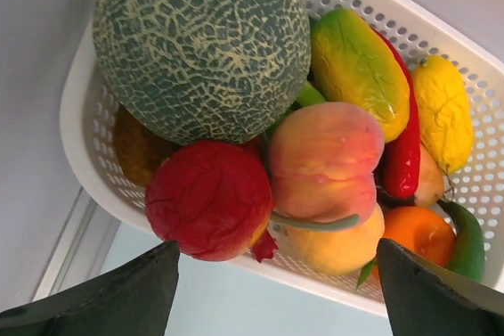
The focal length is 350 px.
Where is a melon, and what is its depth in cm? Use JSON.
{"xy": [202, 65], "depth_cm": 15.5}
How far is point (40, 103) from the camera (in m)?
0.172
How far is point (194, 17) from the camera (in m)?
0.147
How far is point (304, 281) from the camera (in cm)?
23.2
